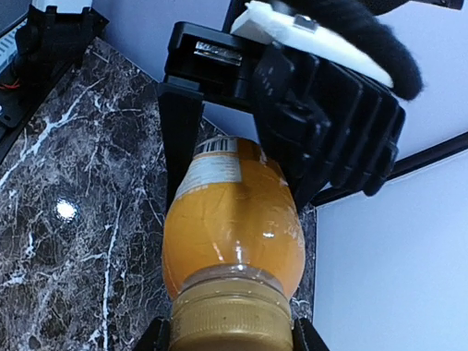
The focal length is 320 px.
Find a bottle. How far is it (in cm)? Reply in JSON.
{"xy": [234, 241], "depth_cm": 10.1}
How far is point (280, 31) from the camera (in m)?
0.07
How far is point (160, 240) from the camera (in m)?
0.48
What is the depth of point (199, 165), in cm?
13.0
